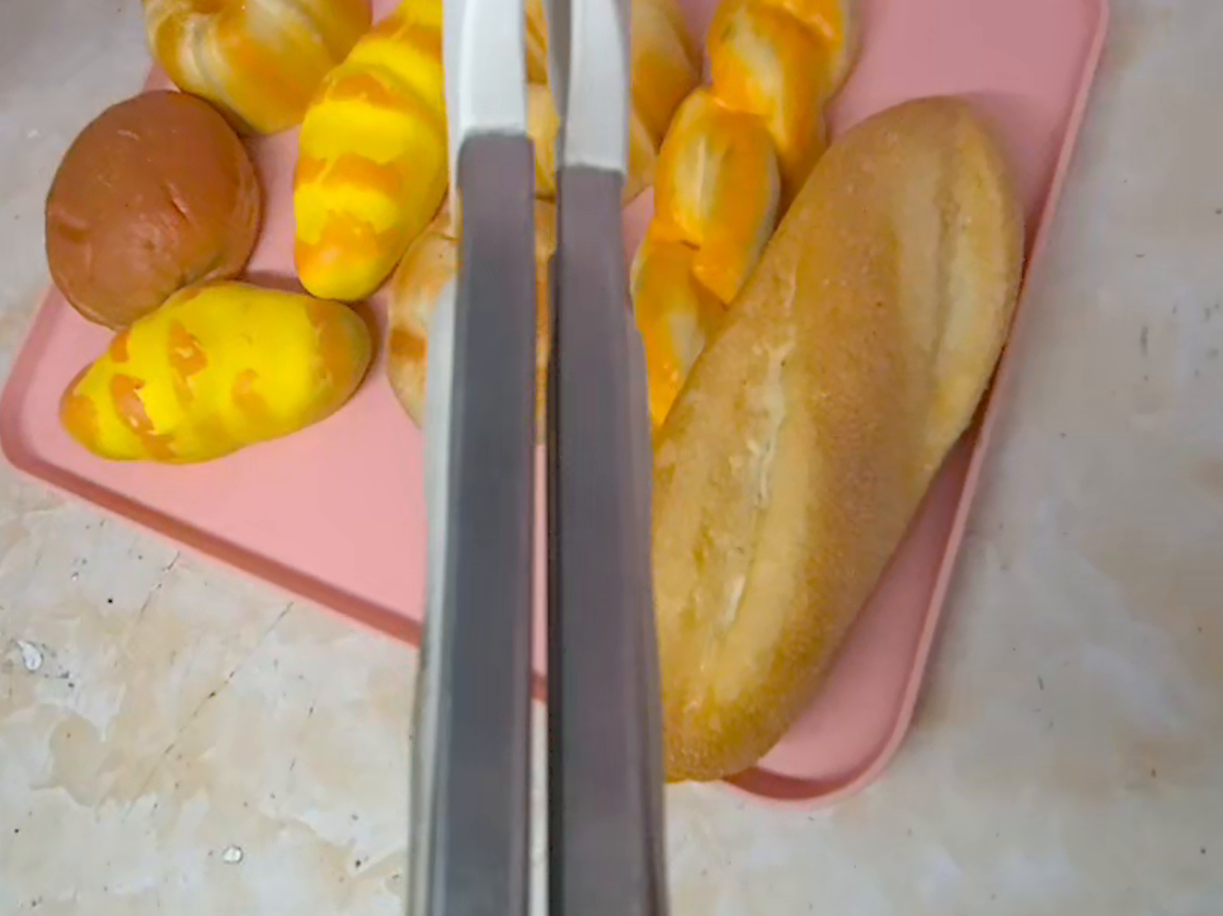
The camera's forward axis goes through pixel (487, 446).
Identify the long baguette and give its position relative to the camera as x, y, z in millimetres, using the axes x forward, y left, z up. -> [256, -83, 18]
Please provide the camera-relative position of the curved yellow roll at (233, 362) as an (x, y, z) triple in millimetres, using the convention x forward, y left, z up. -> [361, 101, 28]
